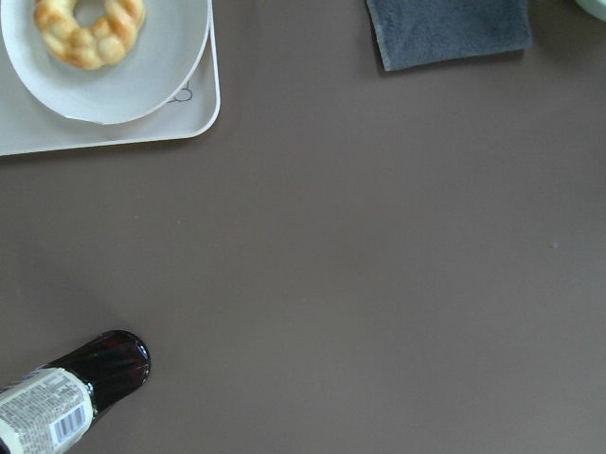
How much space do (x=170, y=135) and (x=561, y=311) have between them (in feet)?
1.28

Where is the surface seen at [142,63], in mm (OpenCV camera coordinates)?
(-153, -153, 414)

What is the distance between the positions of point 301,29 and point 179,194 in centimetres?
19.0

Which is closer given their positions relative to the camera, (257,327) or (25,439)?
(25,439)

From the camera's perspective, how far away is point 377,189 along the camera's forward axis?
1.301ft

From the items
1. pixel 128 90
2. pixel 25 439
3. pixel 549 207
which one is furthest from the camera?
pixel 128 90

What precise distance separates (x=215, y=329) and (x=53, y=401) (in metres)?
0.14

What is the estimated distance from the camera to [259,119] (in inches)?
15.95

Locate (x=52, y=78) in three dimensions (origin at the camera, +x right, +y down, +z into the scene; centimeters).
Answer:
(-24.6, -14.4, 42.7)

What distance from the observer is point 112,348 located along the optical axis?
0.41 metres

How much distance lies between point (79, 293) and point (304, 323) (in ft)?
0.75

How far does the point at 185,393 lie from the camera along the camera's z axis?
43.3 cm

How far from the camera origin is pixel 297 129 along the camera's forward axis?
401mm

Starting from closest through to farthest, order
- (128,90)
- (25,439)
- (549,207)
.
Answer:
(25,439), (549,207), (128,90)

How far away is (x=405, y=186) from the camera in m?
0.39

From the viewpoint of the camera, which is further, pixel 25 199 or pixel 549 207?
pixel 25 199

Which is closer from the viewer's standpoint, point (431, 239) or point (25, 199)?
point (431, 239)

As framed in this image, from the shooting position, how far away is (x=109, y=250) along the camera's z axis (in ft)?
1.42

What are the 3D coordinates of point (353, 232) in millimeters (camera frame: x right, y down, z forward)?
(45, 6, 402)

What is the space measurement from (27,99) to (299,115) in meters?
0.27

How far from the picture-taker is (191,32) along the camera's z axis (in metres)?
0.40

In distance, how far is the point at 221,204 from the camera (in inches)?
16.35

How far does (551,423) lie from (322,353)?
21.4 cm
